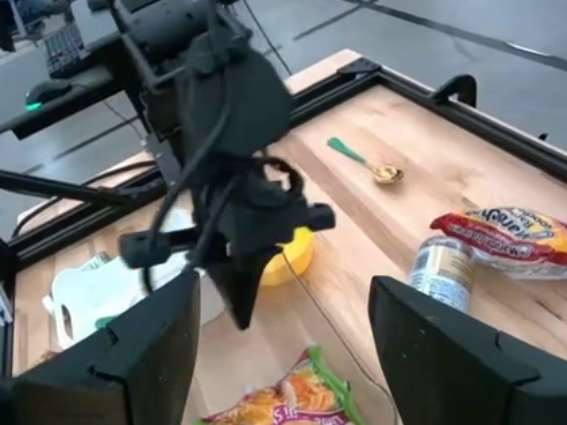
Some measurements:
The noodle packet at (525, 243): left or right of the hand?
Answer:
Right, I think.
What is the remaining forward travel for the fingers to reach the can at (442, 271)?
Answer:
28.4 cm forward.
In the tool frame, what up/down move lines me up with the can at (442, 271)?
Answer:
You'd move 14.3 cm down.
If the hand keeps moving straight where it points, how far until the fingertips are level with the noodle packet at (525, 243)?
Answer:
Looks like 27.3 cm.
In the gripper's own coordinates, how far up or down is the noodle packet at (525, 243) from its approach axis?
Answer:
Move 10.8 cm down.
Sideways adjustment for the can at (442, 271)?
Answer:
About 17.9 cm to the right, I think.
